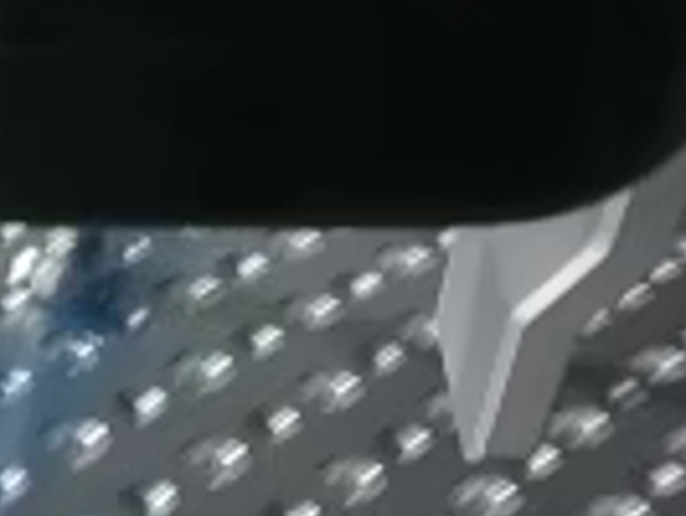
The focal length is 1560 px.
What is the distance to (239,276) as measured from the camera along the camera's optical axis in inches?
10.11

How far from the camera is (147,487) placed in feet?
0.677

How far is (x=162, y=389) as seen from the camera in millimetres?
225

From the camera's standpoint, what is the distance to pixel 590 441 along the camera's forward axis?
24.8 centimetres

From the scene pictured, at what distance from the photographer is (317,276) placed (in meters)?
0.263

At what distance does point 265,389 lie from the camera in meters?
0.233

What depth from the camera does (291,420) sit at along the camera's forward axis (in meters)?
0.227

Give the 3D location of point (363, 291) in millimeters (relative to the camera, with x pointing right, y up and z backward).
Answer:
(3, -6, -265)

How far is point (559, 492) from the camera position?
0.770 ft

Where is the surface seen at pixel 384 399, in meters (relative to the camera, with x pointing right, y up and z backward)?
(0.006, -0.022, -0.241)

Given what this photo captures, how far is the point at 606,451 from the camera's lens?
24.7cm

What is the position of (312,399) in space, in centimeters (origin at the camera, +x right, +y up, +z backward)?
(-0.4, -2.1, -23.5)
